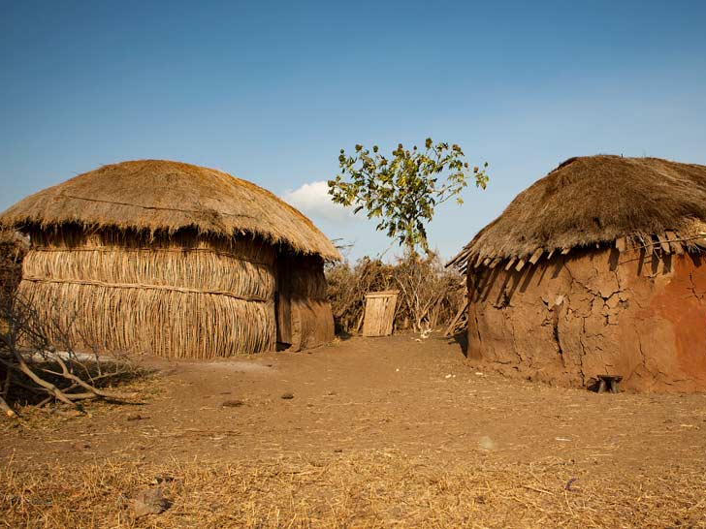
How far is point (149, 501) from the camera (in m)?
3.488
